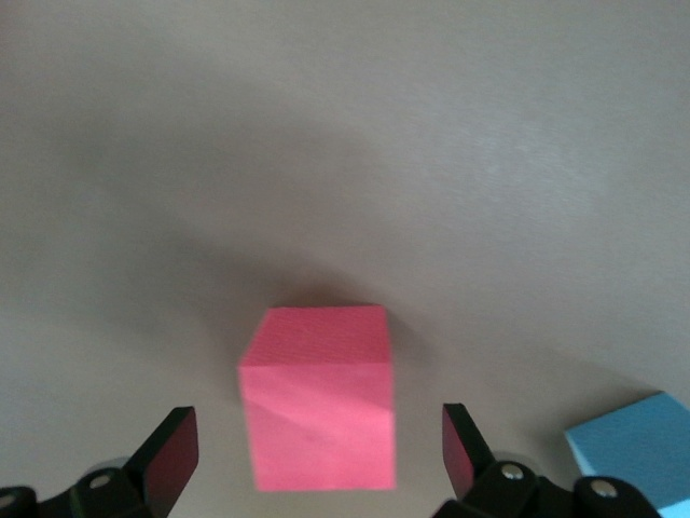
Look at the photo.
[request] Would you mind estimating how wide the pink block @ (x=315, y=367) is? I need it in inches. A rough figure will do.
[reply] 2 inches
